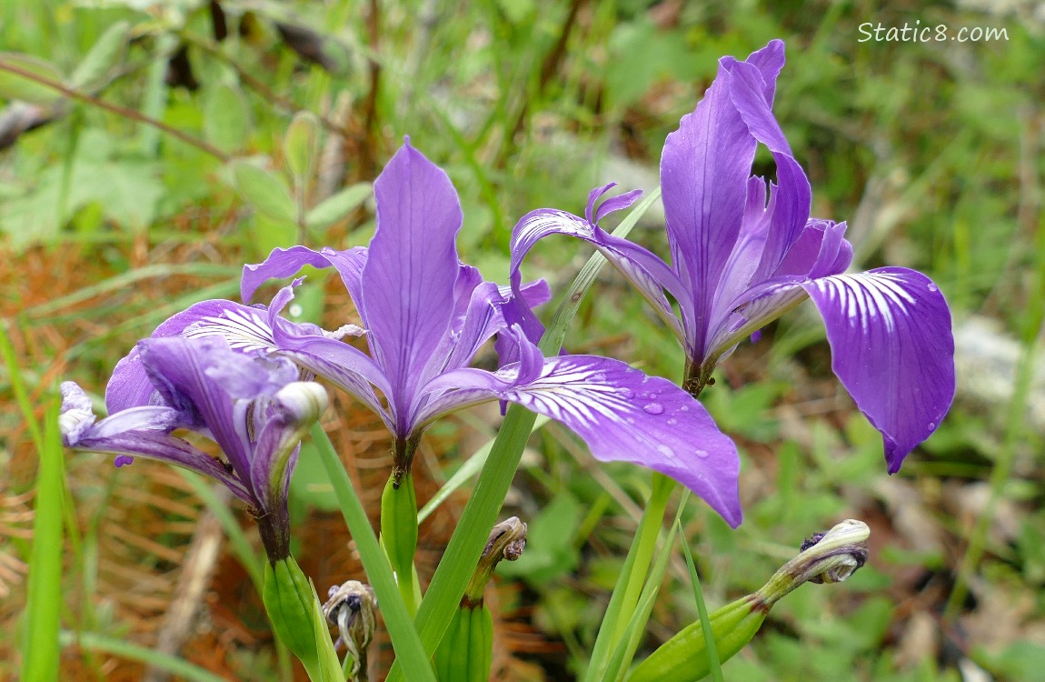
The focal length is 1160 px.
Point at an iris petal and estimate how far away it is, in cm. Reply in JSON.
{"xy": [890, 349], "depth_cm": 20.1}
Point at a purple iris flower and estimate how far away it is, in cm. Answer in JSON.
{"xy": [446, 335], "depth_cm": 22.1}
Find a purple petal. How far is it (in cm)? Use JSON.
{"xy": [622, 420], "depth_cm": 19.6}
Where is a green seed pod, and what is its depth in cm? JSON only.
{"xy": [292, 607], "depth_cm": 20.5}
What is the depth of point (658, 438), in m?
0.191
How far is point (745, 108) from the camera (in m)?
0.219
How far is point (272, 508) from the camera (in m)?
0.205
